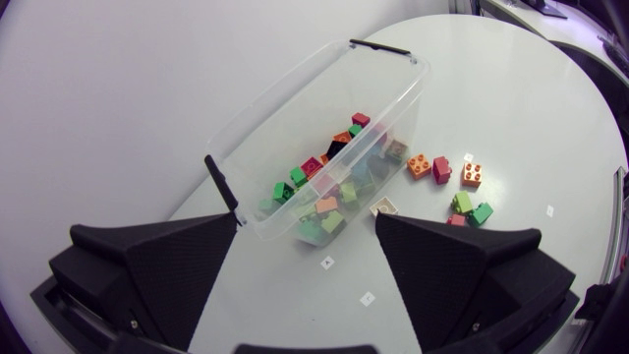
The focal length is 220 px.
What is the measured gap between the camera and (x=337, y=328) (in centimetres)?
24.6

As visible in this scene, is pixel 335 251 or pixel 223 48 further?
pixel 223 48

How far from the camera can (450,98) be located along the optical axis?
391 millimetres

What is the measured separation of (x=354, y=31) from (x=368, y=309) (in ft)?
2.455

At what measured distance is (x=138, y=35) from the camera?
0.959 ft

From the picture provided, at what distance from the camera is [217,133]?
300mm

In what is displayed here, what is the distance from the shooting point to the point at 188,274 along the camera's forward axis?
0.198 ft

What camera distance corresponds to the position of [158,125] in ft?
1.364

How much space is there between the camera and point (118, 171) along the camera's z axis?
15.08 inches

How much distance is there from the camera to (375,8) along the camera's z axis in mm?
644

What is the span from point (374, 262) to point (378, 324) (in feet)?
0.307

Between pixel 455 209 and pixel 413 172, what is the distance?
0.302 feet

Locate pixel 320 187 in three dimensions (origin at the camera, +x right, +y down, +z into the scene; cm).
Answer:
(1.4, 2.3, 19.3)

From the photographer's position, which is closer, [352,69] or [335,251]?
[335,251]

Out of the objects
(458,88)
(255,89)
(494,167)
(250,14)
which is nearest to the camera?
(494,167)

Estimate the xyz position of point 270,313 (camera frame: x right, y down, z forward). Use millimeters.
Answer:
(-55, 242, 291)

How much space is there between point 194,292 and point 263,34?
54.9 centimetres
